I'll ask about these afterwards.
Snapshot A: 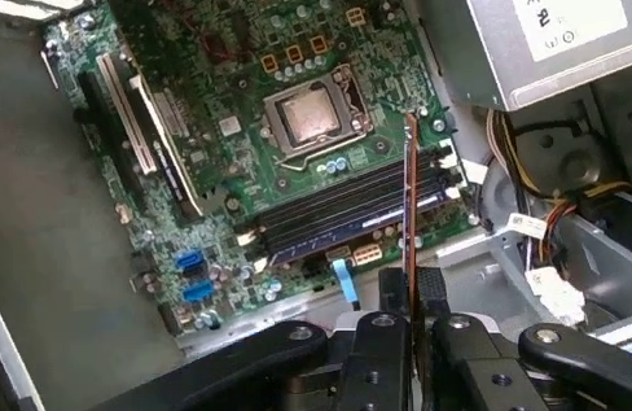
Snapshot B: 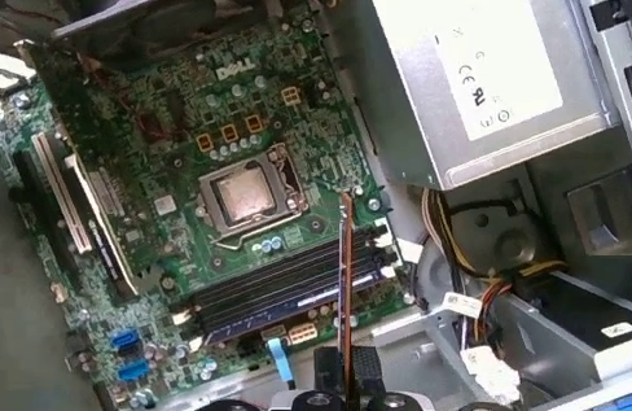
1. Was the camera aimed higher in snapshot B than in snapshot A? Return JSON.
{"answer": "yes"}
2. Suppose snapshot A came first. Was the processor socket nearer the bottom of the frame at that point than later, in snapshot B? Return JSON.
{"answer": "no"}
